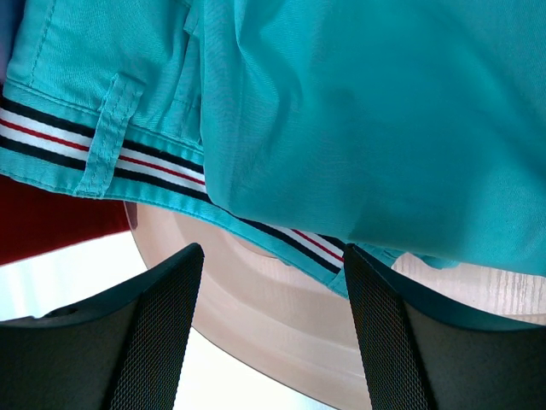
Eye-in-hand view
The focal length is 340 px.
* **range to the round tub near (281, 316) (centimetres):** 19.5
* **range to the spot at (361, 115) (centimetres):** 14.5
* **range to the teal trousers near (358, 111) (centimetres):** 14.5
* **range to the spot at (299, 306) (centimetres):** 20.0
* **range to the spot at (432, 178) (centimetres):** 13.5
